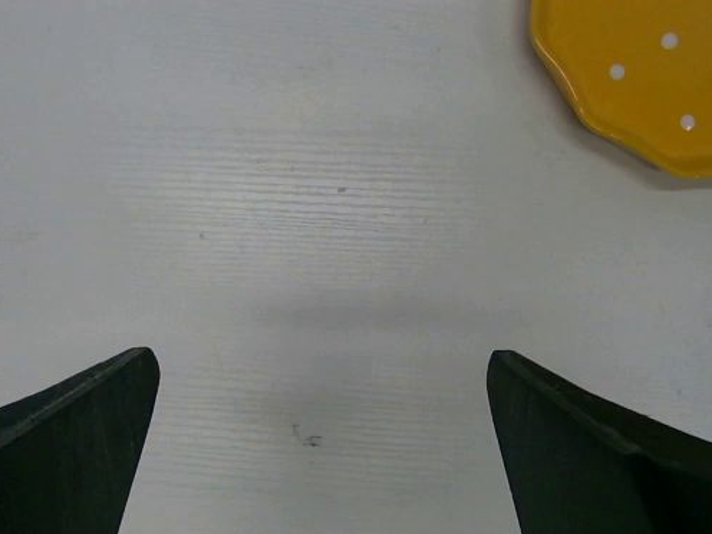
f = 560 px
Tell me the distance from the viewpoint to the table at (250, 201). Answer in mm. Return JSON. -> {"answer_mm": 284}
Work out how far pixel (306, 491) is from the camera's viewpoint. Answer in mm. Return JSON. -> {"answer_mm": 285}
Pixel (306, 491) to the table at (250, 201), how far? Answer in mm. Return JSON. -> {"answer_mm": 152}
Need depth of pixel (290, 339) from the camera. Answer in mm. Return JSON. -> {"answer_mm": 285}
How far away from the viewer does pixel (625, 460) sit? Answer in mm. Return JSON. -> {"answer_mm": 77}
